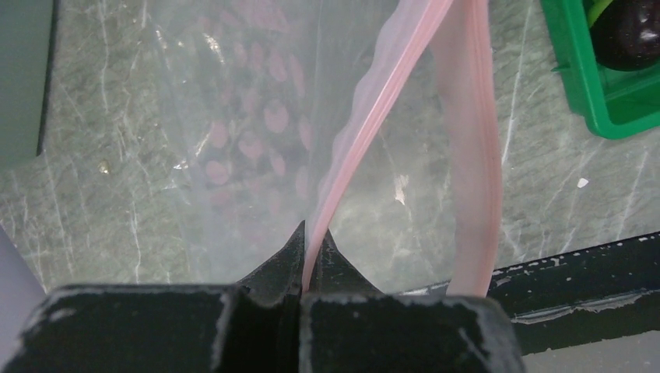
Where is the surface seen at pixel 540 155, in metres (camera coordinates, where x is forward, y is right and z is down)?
(0.327, 0.207, -0.033)

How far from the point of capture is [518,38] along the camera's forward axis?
30.0 cm

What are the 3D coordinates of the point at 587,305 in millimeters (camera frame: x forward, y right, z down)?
(363, 282, 128)

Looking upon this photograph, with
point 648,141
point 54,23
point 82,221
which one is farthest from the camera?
point 82,221

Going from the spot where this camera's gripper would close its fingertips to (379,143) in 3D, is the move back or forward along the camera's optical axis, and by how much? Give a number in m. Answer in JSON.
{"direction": "forward", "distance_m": 0.195}

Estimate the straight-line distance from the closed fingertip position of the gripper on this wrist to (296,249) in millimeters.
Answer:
43

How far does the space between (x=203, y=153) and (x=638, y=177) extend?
44.2cm

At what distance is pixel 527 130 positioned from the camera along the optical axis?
32.1cm

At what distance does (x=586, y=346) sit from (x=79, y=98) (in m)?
0.64

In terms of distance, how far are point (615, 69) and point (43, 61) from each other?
1.775ft

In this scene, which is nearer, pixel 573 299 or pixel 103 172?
pixel 573 299

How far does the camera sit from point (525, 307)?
375 mm

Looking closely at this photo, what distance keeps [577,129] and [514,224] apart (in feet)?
0.36

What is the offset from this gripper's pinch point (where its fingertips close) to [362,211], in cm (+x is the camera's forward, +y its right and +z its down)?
(21.8, 4.2, 0.8)

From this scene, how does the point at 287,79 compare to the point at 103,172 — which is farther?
the point at 103,172

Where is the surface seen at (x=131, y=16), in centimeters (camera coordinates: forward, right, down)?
(33.7, -20.1, -17.5)

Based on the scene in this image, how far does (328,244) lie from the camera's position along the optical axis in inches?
4.46

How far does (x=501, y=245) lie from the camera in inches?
14.13

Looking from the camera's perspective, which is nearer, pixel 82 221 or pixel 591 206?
pixel 591 206

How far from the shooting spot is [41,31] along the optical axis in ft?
1.10

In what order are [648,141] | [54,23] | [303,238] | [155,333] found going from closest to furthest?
1. [155,333]
2. [303,238]
3. [648,141]
4. [54,23]

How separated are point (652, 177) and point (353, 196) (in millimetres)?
289

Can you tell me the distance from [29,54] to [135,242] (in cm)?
22.6

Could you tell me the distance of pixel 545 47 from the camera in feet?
0.98

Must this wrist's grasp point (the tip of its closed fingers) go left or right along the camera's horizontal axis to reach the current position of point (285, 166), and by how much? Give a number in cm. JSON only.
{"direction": "left", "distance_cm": 4.1}

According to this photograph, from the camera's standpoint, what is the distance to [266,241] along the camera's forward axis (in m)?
0.39

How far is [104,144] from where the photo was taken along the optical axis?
0.38 m
